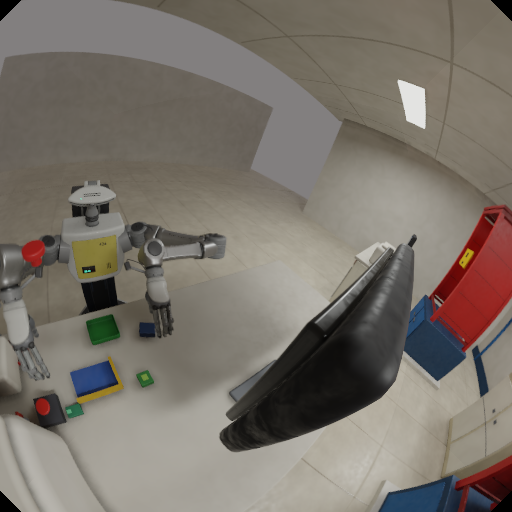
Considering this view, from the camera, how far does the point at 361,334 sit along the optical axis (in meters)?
0.137

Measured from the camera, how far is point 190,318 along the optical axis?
0.898m

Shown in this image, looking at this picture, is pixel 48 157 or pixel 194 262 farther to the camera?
pixel 48 157

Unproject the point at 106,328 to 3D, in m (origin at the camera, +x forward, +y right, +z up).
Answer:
(0.667, -0.611, -0.296)

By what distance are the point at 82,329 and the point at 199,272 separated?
1785 millimetres

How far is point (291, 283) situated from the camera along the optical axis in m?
1.418

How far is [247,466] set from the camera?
435 millimetres

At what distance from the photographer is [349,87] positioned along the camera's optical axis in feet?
8.323

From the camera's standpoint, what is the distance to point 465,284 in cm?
165.5

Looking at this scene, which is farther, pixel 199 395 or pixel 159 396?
pixel 199 395

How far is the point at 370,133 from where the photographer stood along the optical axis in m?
4.242

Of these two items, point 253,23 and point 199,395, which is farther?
point 253,23

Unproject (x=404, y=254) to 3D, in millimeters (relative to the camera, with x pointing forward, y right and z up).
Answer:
(425, 365, 4)

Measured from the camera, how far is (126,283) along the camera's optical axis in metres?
1.821

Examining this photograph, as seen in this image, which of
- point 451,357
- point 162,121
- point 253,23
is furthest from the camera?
point 162,121

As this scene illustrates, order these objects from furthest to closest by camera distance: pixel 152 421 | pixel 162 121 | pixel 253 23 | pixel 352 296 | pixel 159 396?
pixel 162 121, pixel 253 23, pixel 159 396, pixel 152 421, pixel 352 296

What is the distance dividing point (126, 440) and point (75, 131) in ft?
22.169

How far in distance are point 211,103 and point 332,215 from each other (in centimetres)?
553.1

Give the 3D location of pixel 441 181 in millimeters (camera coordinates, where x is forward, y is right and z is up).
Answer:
(3299, 4332, 1740)

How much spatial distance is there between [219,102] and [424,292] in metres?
8.609

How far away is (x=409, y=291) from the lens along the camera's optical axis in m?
0.246

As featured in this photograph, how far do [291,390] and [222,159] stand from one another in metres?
8.620

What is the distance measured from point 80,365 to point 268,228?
3.934m
